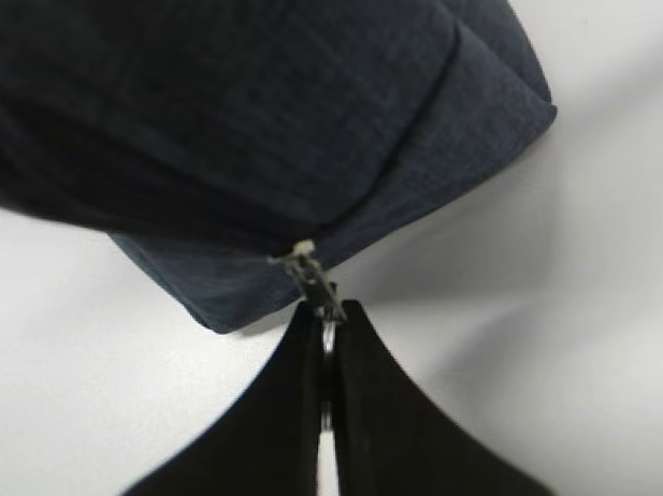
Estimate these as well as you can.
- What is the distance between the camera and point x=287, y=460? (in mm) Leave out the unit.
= 64
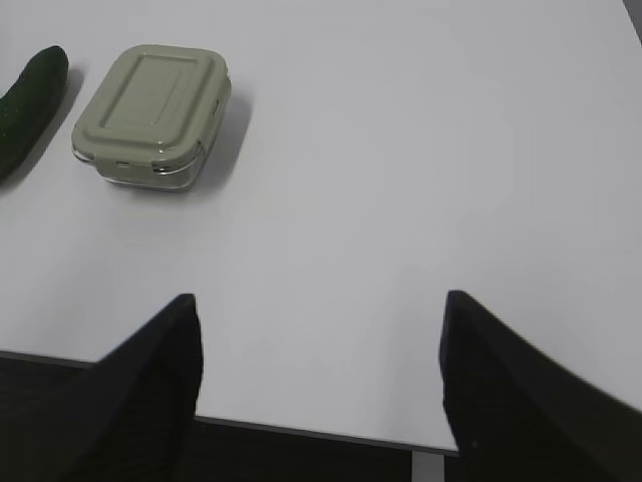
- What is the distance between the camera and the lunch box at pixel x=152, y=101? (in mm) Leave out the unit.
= 399
